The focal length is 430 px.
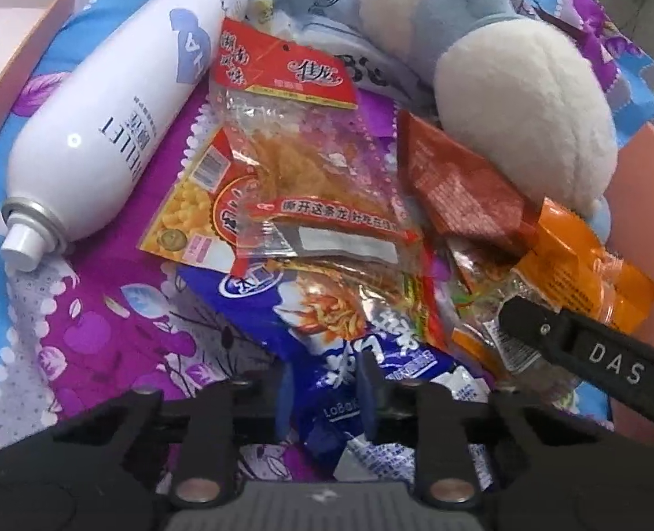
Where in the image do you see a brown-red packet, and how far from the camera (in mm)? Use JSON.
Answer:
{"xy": [460, 188], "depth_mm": 234}

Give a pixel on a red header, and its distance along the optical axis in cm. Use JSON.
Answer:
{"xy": [309, 153], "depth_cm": 23.4}

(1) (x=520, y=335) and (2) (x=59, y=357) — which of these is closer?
(2) (x=59, y=357)

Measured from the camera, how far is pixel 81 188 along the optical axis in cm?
14.4

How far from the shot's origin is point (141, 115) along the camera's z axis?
0.17 meters

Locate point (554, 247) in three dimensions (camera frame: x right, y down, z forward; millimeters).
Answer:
(116, -9, 200)

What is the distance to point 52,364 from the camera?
12.8 centimetres

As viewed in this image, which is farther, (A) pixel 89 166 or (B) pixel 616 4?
(B) pixel 616 4

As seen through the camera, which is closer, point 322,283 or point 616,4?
point 322,283

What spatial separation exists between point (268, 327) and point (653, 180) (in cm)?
28.1

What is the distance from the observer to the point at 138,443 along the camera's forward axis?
0.240 feet

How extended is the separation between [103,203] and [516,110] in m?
0.21

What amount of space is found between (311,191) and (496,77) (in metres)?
0.12

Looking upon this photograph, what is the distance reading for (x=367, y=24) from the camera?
0.28 meters

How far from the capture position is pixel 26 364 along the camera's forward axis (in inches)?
5.28

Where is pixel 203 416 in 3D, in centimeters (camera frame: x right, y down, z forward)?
(-2.6, 3.2, 8.4)

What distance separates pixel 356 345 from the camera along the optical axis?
168 mm

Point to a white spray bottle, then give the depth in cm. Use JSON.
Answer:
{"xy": [118, 129], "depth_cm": 15.5}

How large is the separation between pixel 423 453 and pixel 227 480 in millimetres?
35

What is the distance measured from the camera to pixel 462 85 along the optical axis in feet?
0.75

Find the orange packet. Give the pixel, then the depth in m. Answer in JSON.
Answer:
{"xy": [581, 269], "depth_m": 0.192}

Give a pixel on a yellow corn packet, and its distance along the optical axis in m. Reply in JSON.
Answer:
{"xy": [188, 210], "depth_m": 0.189}
